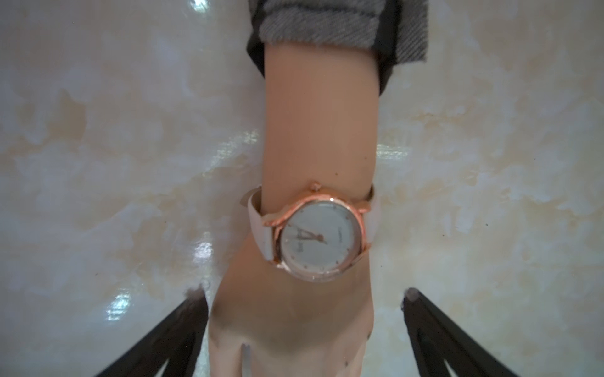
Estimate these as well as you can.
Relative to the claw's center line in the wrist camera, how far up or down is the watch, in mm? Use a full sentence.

In the end effector frame, the vertical misalignment between the approach axis and the watch is 44 mm up.

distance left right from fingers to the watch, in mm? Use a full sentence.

The side offset from the fingertips to the watch works out to 5 mm to the left.

